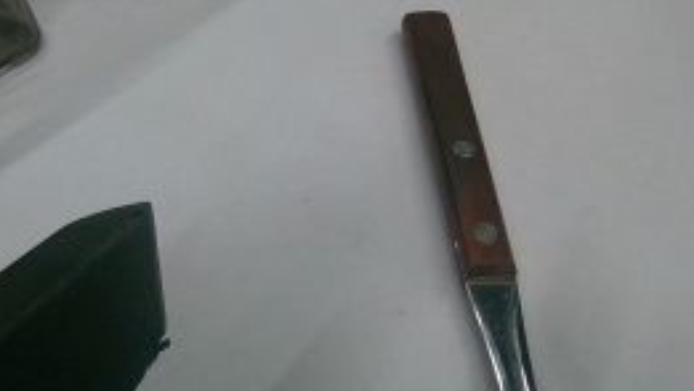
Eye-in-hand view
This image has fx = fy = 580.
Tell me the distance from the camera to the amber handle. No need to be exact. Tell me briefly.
14 cm or so.
